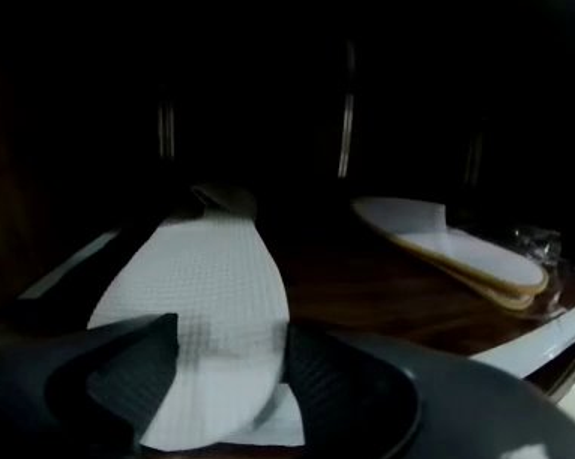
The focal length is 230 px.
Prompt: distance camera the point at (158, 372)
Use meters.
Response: around 0.074 m

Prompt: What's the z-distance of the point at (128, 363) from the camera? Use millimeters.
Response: around 56 mm

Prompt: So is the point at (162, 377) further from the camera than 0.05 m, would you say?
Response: yes

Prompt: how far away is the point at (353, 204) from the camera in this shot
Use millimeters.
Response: around 366 mm

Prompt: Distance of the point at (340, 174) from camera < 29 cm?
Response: no

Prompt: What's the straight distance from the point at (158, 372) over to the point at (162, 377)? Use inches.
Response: around 0.2 in

